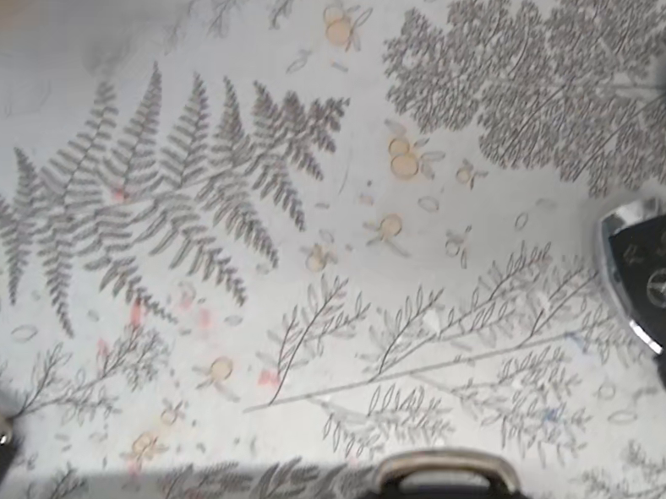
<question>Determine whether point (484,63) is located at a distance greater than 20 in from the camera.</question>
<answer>No.</answer>
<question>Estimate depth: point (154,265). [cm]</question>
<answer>25.4 cm.</answer>
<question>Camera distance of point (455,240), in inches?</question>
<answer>9.0 in.</answer>
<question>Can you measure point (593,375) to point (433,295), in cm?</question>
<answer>7.2 cm.</answer>
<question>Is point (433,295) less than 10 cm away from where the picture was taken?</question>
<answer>No.</answer>
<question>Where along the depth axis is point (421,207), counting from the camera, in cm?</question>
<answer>23.4 cm.</answer>
